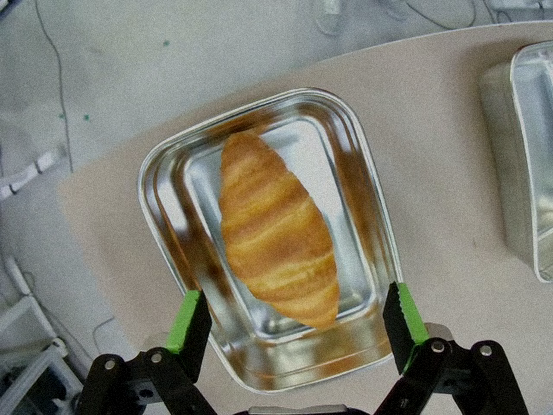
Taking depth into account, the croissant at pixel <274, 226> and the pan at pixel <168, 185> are 73mm apart.
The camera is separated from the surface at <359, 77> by 198mm.
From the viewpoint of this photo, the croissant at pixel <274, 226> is 181mm away.
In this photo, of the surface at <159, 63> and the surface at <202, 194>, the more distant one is the surface at <159, 63>.
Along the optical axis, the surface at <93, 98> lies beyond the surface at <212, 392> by 765mm.
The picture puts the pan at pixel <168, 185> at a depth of 192mm.
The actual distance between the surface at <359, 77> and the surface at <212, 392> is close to 306mm.
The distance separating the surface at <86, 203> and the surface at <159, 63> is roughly 992mm.
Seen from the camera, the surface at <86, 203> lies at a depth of 223mm.
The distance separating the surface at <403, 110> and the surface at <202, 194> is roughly 156mm.
